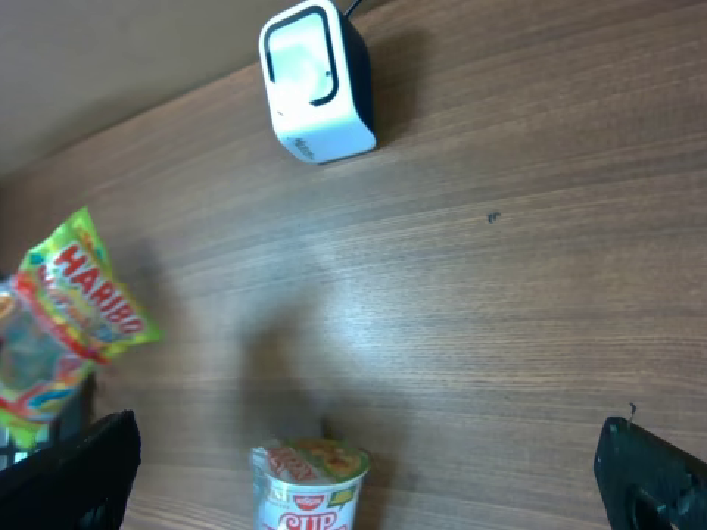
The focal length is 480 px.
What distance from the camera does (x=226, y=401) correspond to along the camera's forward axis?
1.658 ft

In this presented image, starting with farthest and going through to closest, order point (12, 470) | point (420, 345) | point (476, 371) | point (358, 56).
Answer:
point (358, 56)
point (420, 345)
point (476, 371)
point (12, 470)

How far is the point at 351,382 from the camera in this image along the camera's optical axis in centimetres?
42.9

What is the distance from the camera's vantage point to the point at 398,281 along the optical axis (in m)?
0.422

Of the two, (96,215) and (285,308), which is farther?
(96,215)

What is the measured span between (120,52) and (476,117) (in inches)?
17.06

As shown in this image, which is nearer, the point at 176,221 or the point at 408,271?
the point at 408,271

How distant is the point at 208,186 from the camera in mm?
582

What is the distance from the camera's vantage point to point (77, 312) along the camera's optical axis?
0.378 meters

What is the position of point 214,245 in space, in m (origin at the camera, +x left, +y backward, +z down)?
(0.161, -0.558, -0.023)

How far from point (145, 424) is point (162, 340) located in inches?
3.92

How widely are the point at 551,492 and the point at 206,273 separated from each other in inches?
16.16

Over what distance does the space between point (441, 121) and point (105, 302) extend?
32.2 cm

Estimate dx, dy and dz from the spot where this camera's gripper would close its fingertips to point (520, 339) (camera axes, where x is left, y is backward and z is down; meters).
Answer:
(-0.124, -0.263, 0.022)

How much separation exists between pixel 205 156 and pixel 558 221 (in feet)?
1.396

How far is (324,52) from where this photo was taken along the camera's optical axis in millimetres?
413

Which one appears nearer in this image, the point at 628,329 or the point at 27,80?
the point at 628,329

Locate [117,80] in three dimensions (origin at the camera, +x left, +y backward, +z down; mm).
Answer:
(304, -620, -239)

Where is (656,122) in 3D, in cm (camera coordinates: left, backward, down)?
(-21.8, -33.5, -10.2)

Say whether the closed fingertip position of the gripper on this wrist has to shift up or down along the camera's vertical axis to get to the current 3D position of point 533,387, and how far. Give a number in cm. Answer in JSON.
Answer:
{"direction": "down", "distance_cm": 5.6}

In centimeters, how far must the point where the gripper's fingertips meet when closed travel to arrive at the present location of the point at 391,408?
32.3

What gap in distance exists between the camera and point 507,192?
1.259 ft

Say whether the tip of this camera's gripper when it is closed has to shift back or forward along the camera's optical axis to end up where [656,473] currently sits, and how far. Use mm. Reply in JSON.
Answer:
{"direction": "back", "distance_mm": 21}

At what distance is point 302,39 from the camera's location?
1.385ft

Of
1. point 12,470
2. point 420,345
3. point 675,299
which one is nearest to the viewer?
point 12,470

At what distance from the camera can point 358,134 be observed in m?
0.439

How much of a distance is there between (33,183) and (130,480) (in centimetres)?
90.7
